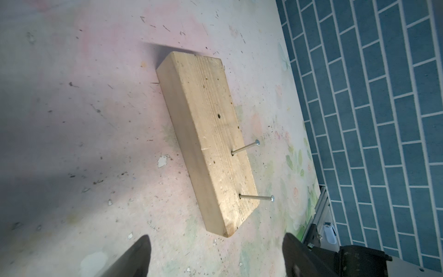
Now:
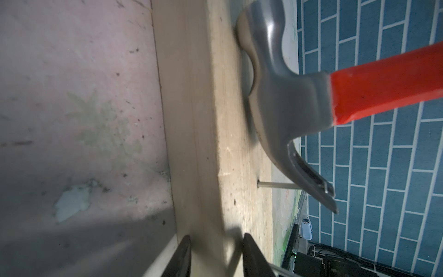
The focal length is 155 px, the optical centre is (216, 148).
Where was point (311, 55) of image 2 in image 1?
[307, 76]
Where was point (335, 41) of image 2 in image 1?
[325, 63]
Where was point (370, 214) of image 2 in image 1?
[400, 216]
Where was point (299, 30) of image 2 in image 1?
[292, 60]
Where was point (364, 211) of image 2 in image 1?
[392, 213]
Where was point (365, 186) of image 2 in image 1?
[385, 186]
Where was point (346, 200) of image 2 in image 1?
[370, 202]
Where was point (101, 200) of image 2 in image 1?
[174, 161]
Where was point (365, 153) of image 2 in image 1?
[377, 153]
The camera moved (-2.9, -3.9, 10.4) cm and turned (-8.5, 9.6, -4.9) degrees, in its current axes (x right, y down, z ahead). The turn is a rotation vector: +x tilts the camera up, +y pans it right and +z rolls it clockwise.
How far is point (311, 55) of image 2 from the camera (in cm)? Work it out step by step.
In image 1: (307, 76)
Lens distortion: small, but non-square pixels can throw off triangulation
Depth by eye ≈ 46.9 cm
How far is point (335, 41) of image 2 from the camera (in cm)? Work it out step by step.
In image 1: (325, 63)
Lens distortion: small, but non-square pixels can throw off triangulation
Depth by eye ≈ 43.0 cm
